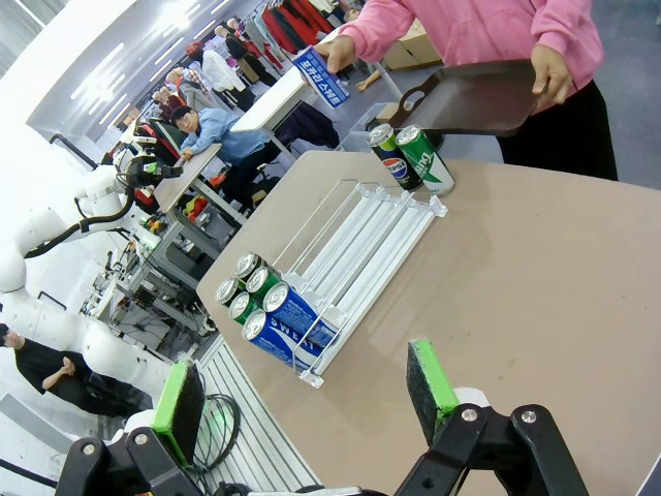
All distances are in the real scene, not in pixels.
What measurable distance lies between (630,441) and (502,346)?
208 mm

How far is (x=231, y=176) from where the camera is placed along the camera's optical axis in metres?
3.047

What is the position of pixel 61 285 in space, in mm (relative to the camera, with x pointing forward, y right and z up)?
(2378, -2112, -218)

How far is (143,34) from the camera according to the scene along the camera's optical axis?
4.142 metres

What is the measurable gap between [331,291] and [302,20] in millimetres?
4571

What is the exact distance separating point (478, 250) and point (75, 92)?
5428 mm

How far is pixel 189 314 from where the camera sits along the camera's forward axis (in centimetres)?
308.8

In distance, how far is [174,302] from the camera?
317.8 centimetres

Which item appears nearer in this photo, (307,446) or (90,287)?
(307,446)

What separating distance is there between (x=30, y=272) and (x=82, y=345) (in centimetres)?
237.8

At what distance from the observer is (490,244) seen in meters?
0.532

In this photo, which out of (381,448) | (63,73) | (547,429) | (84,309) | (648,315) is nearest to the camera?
(547,429)

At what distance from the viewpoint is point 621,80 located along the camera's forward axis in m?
1.531

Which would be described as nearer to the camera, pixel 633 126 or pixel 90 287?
pixel 633 126

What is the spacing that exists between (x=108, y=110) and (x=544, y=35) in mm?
5640

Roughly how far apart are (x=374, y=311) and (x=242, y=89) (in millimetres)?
5008

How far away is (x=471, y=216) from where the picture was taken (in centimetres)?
59.0

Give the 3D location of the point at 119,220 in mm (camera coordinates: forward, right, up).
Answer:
(1000, -641, 112)

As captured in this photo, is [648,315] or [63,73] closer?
[648,315]

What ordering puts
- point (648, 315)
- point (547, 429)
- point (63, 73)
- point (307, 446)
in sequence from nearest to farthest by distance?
1. point (547, 429)
2. point (648, 315)
3. point (307, 446)
4. point (63, 73)

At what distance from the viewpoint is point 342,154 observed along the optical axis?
1031mm

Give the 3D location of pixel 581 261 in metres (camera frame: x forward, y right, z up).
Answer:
(0.412, 0.328, -0.005)

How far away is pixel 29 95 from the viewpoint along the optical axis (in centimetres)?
303.0
